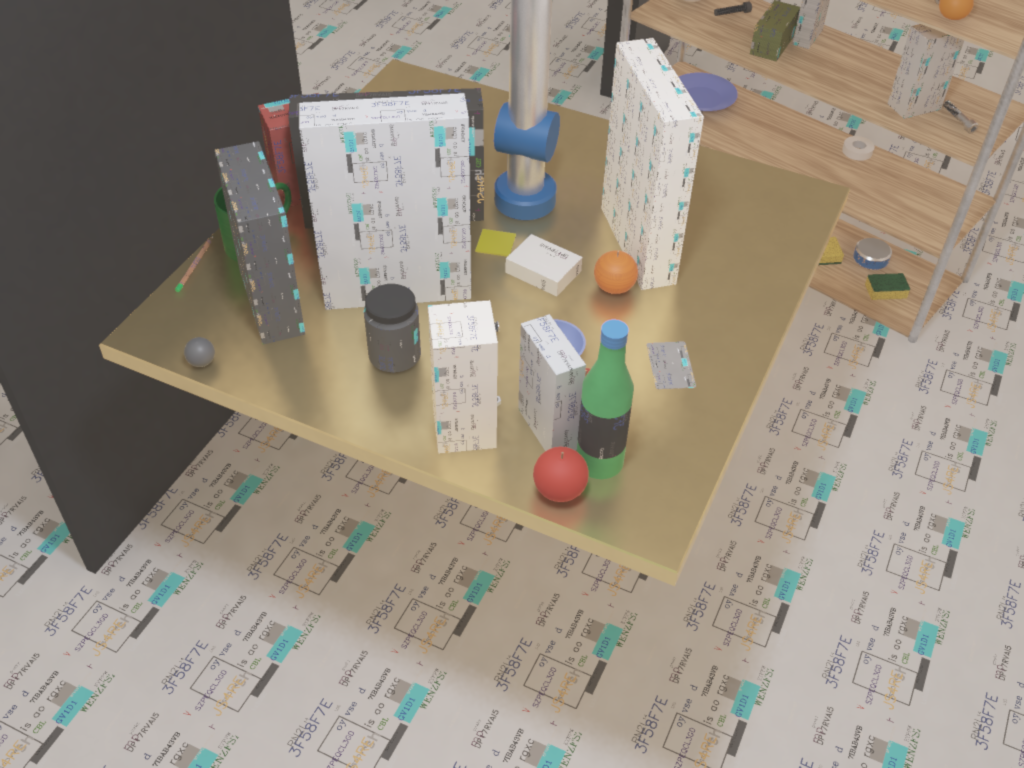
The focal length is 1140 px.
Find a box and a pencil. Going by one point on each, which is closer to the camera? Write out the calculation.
Box: pixel (389, 195), depth ≈ 147.3 cm
Pencil: pixel (193, 265), depth ≈ 165.5 cm
Comparison: 147.3 < 165.5
Answer: box
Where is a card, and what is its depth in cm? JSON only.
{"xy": [670, 365], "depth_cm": 154.2}
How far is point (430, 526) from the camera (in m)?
2.207
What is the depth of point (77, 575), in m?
2.119
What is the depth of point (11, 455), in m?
2.309
